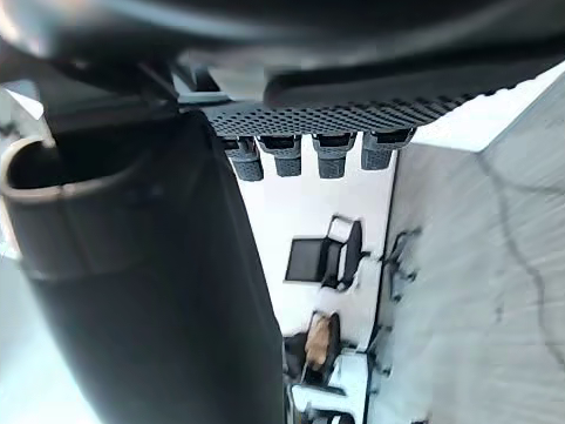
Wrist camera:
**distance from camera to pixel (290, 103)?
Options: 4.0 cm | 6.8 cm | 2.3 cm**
6.8 cm

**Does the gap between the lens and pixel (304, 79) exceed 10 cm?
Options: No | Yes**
No

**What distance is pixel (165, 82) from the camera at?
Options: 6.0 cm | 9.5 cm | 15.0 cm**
6.0 cm

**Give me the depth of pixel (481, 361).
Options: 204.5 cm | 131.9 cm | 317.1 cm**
131.9 cm

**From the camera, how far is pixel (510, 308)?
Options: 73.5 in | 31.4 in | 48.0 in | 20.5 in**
48.0 in

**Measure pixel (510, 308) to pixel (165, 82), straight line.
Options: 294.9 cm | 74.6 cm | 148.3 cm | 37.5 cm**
148.3 cm

